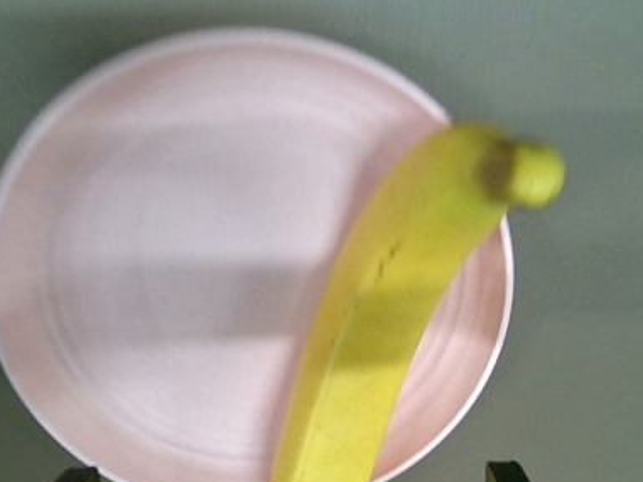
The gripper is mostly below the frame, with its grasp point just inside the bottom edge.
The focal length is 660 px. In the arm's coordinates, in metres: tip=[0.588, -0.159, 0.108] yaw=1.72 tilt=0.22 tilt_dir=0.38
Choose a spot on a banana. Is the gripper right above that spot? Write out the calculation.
Banana: pixel (453, 187)
Spot straight below the gripper: (294, 301)
Error right in the image ≈ 0.049 m
Error up in the image ≈ 0.060 m
Image right, in the arm's axes = (cos(yaw), sin(yaw)) = (cos(1.72), sin(1.72)) = (-0.149, 0.989)
Image up, in the arm's axes = (-sin(yaw), cos(yaw)) = (-0.989, -0.149)
Move = error right × image right + error up × image up = 0.049 × (-0.149, 0.989) + 0.060 × (-0.989, -0.149) = (-0.067, 0.040) m
Goal = tip + move = (0.588, -0.159) + (-0.067, 0.040) = (0.521, -0.119) m
Length of the move = √((-0.067)² + 0.040²) = 0.078 m
Lined up (within 0.02 m)? 0.078 ≥ 0.02, so no
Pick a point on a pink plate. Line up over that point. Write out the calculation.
Pink plate: pixel (174, 204)
Spot straight below the gripper: (294, 301)
Error right in the image ≈ -0.044 m
Error up in the image ≈ 0.042 m
Image right, in the arm's axes = (cos(yaw), sin(yaw)) = (cos(1.72), sin(1.72)) = (-0.149, 0.989)
Image up, in the arm's axes = (-sin(yaw), cos(yaw)) = (-0.989, -0.149)
Move = error right × image right + error up × image up = -0.044 × (-0.149, 0.989) + 0.042 × (-0.989, -0.149) = (-0.035, -0.050) m
Goal = tip + move = (0.588, -0.159) + (-0.035, -0.050) = (0.553, -0.209) m
Length of the move = √((-0.035)² + (-0.050)²) = 0.061 m
Already lined up (within 0.02 m)? 0.061 ≥ 0.02, so no
